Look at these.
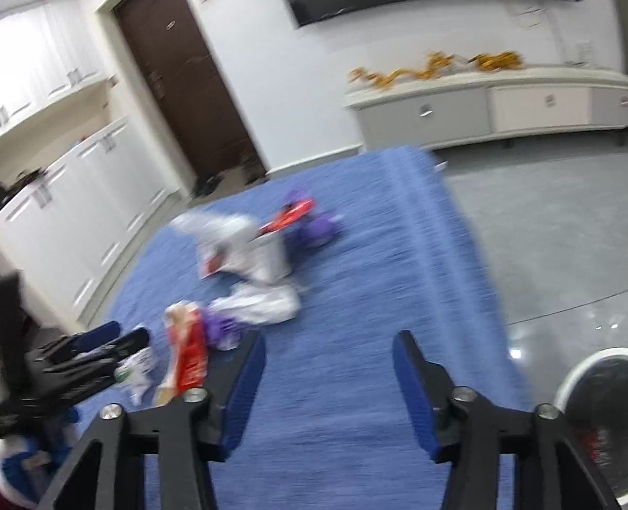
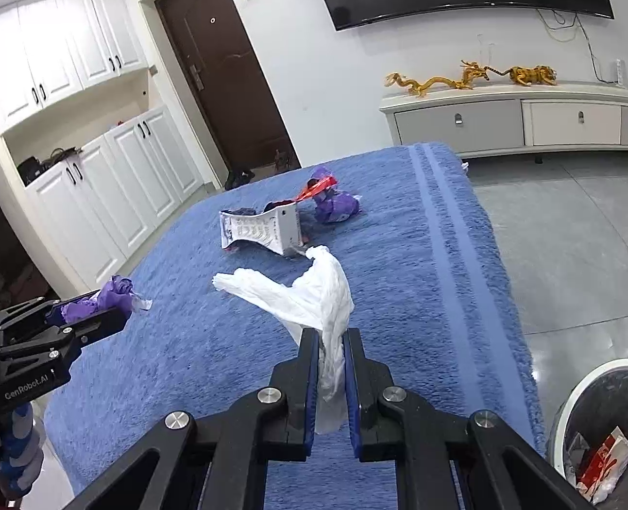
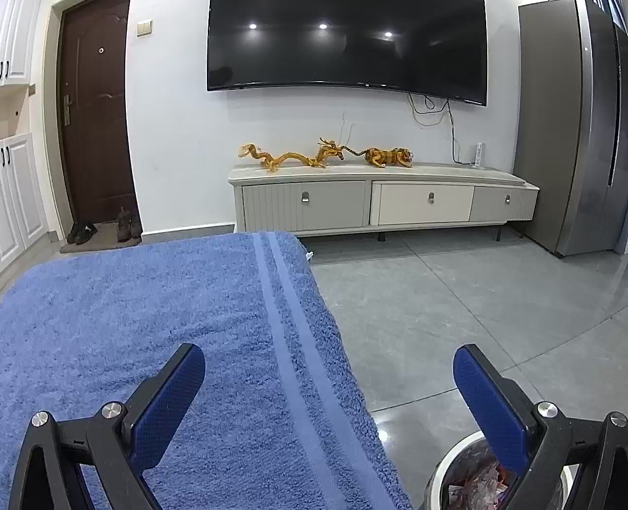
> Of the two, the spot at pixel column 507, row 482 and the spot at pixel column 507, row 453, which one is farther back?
Comparing how far the spot at pixel column 507, row 482 and the spot at pixel column 507, row 453 are from the camera, the farther is the spot at pixel column 507, row 482.
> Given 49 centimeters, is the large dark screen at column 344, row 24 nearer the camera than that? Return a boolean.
False
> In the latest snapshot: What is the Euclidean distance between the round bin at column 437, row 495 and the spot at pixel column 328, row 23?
A straight line from the round bin at column 437, row 495 to the spot at pixel column 328, row 23 would be 168.5 centimeters long.
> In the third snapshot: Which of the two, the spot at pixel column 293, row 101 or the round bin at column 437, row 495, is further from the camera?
Given the spot at pixel column 293, row 101 and the round bin at column 437, row 495, the farther one from the lens is the spot at pixel column 293, row 101.
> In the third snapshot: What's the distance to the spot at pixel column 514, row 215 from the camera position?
The depth of the spot at pixel column 514, row 215 is 155.9 centimeters.
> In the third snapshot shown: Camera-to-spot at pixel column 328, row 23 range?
The distance from the camera to the spot at pixel column 328, row 23 is 113.3 centimeters.
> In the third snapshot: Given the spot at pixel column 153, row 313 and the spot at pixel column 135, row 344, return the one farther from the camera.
Depth comparison of the spot at pixel column 153, row 313 and the spot at pixel column 135, row 344: the farther is the spot at pixel column 153, row 313.
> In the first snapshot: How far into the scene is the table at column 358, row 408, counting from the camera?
The scene depth at the table at column 358, row 408 is 19.7 centimeters.
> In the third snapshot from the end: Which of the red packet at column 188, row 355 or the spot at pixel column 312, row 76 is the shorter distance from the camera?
Of the red packet at column 188, row 355 and the spot at pixel column 312, row 76, the camera is closer to the red packet at column 188, row 355.
